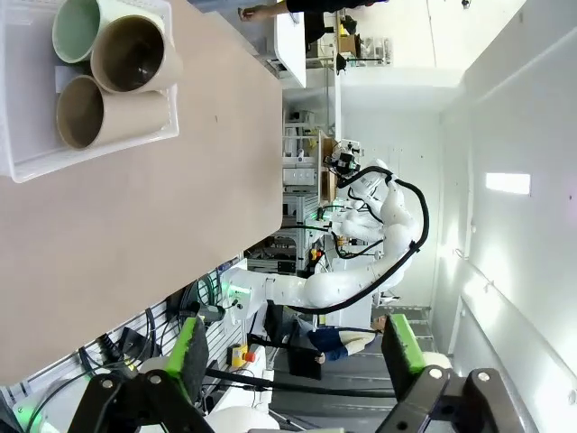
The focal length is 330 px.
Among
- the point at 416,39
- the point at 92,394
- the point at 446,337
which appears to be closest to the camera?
the point at 92,394

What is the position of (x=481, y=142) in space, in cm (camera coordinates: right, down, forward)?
(211.9, -85.6, 309.7)

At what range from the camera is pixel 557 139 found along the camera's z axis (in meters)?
1.787

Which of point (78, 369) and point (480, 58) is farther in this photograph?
point (480, 58)

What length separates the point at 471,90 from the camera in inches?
129.39

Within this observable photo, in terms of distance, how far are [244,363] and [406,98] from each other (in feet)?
12.298

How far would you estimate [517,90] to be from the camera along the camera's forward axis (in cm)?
229.0

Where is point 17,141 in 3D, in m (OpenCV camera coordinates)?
(-0.301, -0.088, 0.265)

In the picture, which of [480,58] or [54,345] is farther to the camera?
[480,58]

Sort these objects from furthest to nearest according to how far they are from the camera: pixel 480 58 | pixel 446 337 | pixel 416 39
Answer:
pixel 446 337, pixel 416 39, pixel 480 58

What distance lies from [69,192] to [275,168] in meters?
0.900

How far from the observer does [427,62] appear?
11.101ft

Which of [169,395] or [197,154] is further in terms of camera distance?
[197,154]

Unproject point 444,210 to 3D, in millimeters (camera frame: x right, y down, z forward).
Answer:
(2173, -146, 4241)

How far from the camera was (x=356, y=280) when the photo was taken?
101.2 centimetres

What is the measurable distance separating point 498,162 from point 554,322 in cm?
167.8

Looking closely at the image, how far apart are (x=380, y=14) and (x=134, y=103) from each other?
408.7cm

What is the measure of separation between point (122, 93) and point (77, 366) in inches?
18.49

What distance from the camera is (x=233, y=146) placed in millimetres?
830

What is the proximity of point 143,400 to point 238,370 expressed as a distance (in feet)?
4.039

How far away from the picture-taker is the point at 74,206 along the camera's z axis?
0.359m

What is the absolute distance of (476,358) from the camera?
3.004m

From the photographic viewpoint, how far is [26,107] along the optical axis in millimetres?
270
